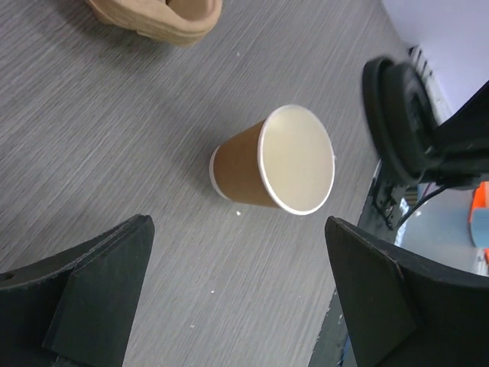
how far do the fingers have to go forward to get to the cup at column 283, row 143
Something like 0.120m.
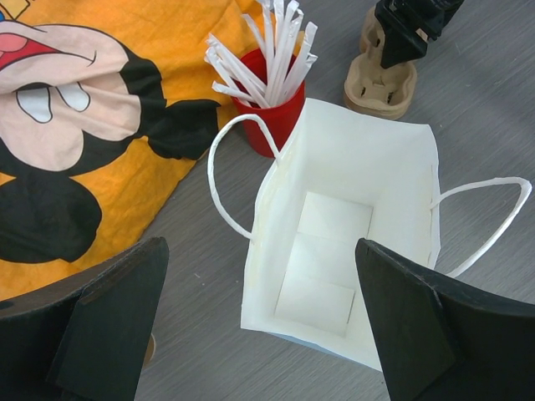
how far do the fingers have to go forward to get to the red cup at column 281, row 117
Something like 0.308m.
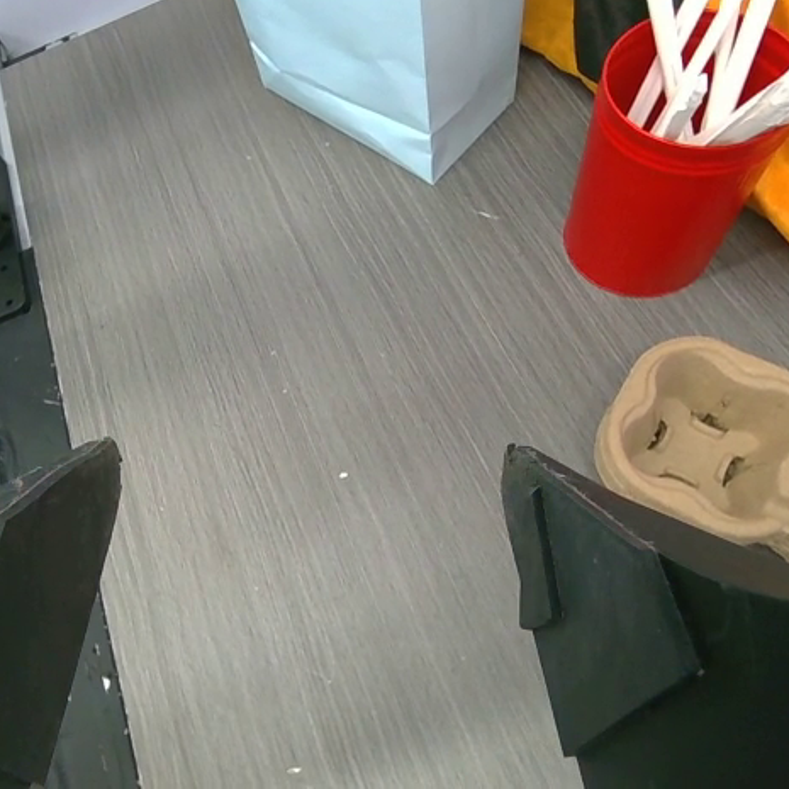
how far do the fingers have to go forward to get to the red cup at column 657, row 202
Something like 0.253m.
